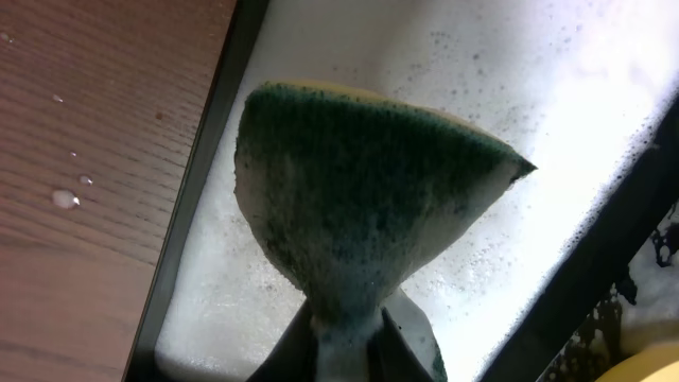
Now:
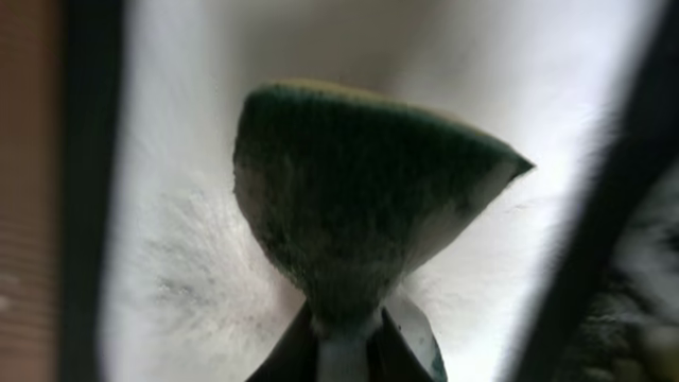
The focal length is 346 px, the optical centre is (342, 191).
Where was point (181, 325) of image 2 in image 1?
[249, 248]
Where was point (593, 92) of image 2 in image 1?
[650, 100]
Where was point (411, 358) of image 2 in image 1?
on the gripper
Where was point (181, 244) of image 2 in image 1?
hidden
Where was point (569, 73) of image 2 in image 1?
[636, 80]
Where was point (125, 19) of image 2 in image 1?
out of view
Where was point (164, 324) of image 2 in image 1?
[233, 244]
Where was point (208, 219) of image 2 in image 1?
hidden
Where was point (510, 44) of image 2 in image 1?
[598, 43]
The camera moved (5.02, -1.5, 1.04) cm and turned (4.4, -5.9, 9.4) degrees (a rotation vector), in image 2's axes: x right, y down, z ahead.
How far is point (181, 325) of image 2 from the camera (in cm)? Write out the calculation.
Same point in image 1: (249, 248)
Lens distortion: small
With the camera's turn undone = (249, 248) rotated by (-4.4, 5.9, -9.4) degrees = (298, 286)
Shift in x = 298 - 181 = 117 px
Pixels from centre = 298 - 342 = -44 px
Depth = (focal length * move right - pixels from centre * move ahead) / shift = (346 * 5.02 - (-44) * 1.04) / 117 = (1736.92 - (-45.76)) / 117 = 1782.68 / 117 = 15.2 cm
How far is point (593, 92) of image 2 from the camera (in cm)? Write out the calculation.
Same point in image 1: (650, 100)
Lens distortion: small
With the camera's turn undone = (650, 100) rotated by (-4.4, 5.9, -9.4) degrees = (692, 65)
Shift in x = 692 - 593 = 99 px
Pixels from centre = 692 - 342 = 350 px
Depth = (focal length * move right - pixels from centre * move ahead) / shift = (346 * 5.02 - 350 * 1.04) / 99 = (1736.92 - 364) / 99 = 1372.92 / 99 = 13.9 cm
